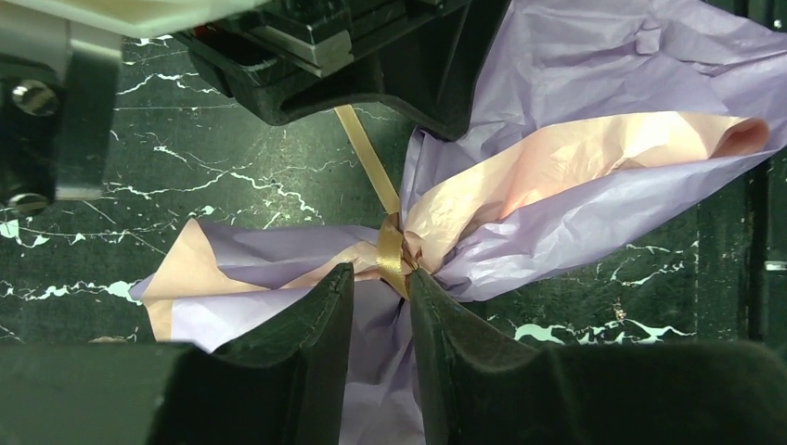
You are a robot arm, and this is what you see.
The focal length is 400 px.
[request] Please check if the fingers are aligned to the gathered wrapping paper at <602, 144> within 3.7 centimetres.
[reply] No
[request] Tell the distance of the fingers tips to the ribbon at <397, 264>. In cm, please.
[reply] 1 centimetre
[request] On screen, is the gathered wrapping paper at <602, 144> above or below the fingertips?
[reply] Above
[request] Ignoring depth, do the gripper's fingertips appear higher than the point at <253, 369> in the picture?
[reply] Yes
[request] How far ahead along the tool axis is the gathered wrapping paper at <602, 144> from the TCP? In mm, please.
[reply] 45 millimetres
